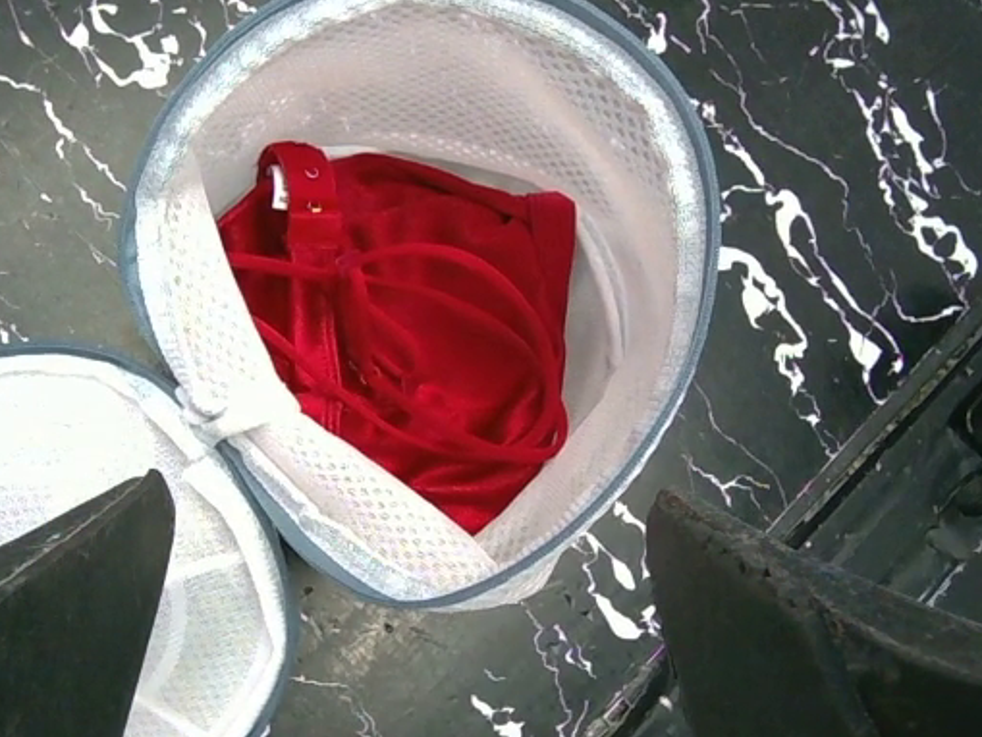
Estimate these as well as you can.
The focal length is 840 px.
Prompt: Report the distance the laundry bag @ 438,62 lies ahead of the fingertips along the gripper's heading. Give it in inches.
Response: 5.3 in.

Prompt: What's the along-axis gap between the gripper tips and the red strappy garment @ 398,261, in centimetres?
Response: 13.3 cm.

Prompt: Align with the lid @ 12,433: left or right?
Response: Left.

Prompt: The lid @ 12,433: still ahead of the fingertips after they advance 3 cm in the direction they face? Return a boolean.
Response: True

